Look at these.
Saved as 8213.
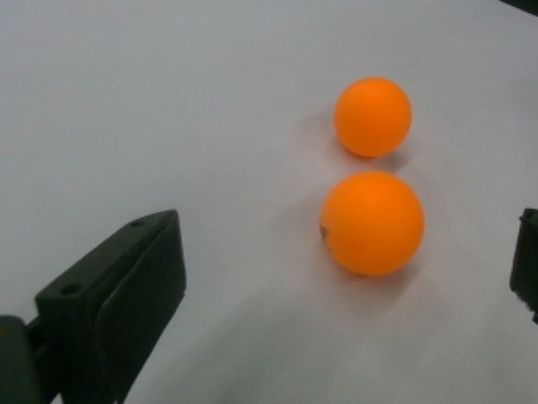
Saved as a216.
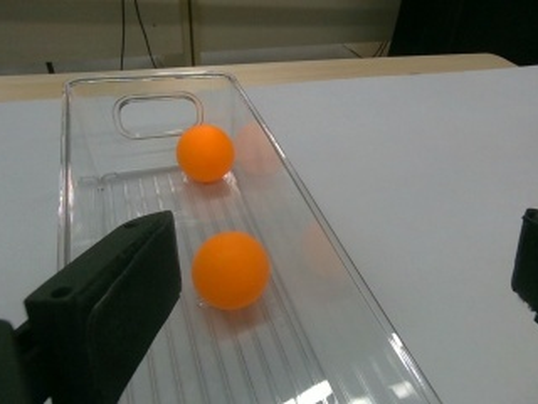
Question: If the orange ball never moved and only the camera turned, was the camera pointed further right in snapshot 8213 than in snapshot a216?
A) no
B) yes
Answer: A

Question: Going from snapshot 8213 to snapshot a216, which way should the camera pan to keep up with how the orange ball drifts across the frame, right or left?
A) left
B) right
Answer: A

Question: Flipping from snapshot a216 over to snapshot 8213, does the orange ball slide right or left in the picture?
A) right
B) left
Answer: A

